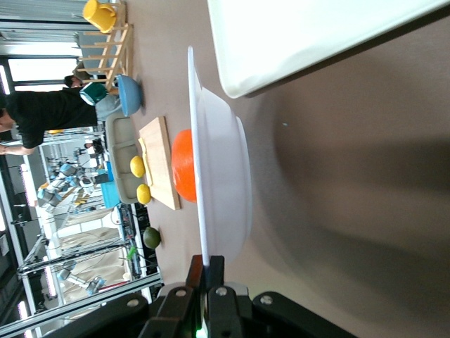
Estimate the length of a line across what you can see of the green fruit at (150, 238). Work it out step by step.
True span ≈ 7.2 cm
Edge pixels: (148, 247), (154, 229)
Span in the image = √((154 - 148)² + (247 - 229)²) = 19 px
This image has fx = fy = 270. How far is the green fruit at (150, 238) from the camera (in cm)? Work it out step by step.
Distance from the camera = focal length · true span / span in the image = 270 · 7.2 / 19 = 102.3 cm
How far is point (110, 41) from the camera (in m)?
0.913
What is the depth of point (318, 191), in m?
0.243
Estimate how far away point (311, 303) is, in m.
0.280
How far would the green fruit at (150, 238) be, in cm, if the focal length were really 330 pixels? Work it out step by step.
Distance from the camera = focal length · true span / span in the image = 330 · 7.2 / 19 = 125.1 cm
